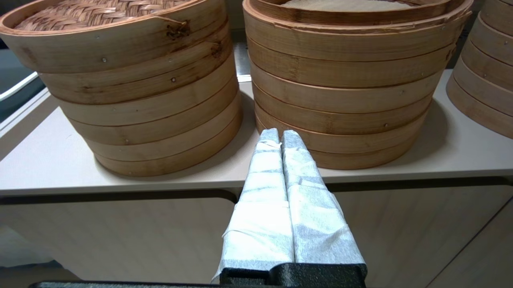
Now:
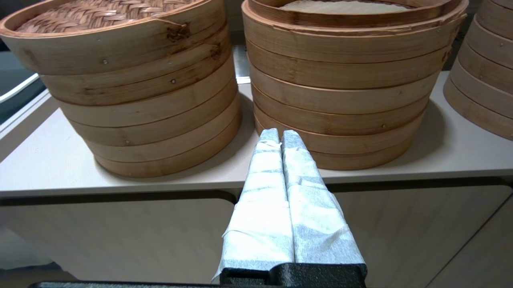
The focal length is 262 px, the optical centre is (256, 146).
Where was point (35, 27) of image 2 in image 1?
[34, 24]
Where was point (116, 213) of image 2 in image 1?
[116, 212]
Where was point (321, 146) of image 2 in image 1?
[323, 145]
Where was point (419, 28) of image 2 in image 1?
[423, 26]
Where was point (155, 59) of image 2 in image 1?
[155, 57]
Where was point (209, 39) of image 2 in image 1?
[209, 36]
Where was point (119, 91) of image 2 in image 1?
[118, 89]
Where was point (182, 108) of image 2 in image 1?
[183, 106]
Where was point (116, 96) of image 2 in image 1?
[115, 94]
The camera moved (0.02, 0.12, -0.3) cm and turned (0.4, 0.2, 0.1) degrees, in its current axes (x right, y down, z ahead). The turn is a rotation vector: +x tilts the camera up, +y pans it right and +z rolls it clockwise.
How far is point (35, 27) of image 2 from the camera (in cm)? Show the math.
Same point in image 1: (34, 24)
Lens distortion: small
Corrected for the turn = (34, 24) rotated by (-0.4, -0.2, -0.1) degrees = (33, 26)
Disparity in x = 33 − 35 = -2 px, too small to triangulate
Depth by eye ≈ 28.8 cm
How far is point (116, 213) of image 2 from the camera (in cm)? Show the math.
Same point in image 1: (116, 212)
Lens distortion: small
Corrected for the turn = (116, 212) rotated by (-0.4, -0.2, -0.1) degrees = (115, 214)
Disparity in x = 115 − 116 = -1 px, too small to triangulate
Depth by eye ≈ 39.0 cm
